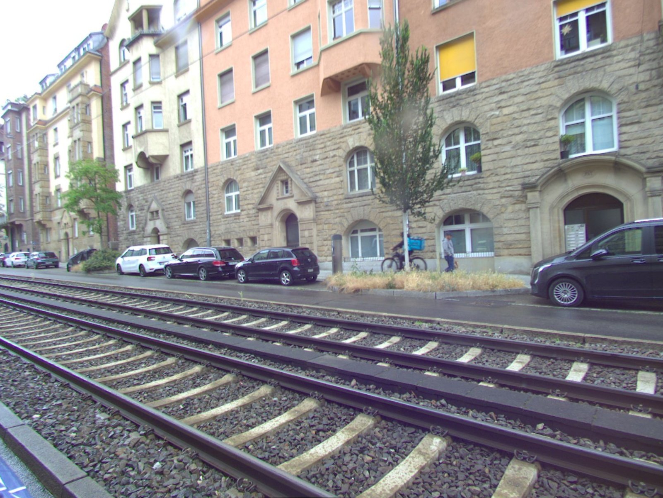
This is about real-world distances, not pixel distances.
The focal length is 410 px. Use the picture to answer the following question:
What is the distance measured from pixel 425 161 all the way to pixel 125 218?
93.0ft

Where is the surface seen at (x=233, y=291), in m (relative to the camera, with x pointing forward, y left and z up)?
(14.54, 3.48, -1.49)

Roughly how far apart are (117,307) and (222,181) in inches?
608

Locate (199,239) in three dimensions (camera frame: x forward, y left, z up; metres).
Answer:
(26.52, 8.58, 0.62)

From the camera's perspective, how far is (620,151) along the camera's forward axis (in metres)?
12.9

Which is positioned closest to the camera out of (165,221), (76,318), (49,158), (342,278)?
(76,318)

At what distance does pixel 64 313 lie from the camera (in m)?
10.1

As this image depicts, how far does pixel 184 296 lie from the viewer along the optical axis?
40.6ft

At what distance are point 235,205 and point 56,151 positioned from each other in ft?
99.1

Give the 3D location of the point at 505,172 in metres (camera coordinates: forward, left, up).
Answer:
(14.89, -6.12, 2.62)

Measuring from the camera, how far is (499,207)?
49.6 feet

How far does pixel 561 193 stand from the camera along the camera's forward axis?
13.9 meters

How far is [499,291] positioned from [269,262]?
8258mm

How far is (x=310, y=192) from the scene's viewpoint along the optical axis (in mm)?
20358

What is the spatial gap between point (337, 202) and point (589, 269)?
463 inches

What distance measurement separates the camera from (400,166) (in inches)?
534

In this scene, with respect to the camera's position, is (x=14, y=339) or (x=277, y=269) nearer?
(x=14, y=339)

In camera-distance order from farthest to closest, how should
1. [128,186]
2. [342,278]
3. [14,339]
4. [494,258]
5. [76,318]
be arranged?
[128,186] → [494,258] → [342,278] → [76,318] → [14,339]

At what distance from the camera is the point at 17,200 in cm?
4885

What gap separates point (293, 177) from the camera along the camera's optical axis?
20.8 m

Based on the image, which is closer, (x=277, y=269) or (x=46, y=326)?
(x=46, y=326)

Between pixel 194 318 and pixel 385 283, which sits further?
pixel 385 283

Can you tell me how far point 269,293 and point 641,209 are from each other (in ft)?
37.8
